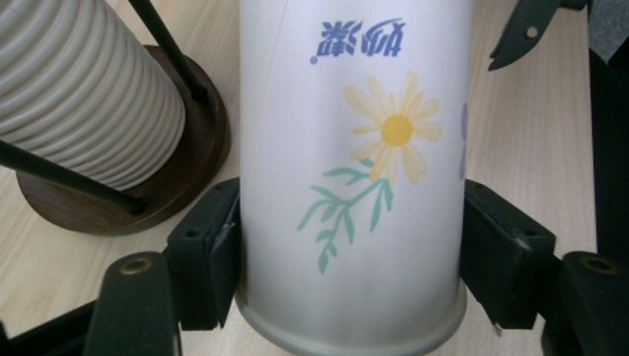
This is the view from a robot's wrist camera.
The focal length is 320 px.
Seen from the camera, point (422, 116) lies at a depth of 5.5 cm.
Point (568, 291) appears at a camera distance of 5.3 cm.
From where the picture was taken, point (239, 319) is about 14.3 cm away.
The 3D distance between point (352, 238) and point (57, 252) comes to 16.9 cm.
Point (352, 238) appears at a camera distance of 5.6 cm.
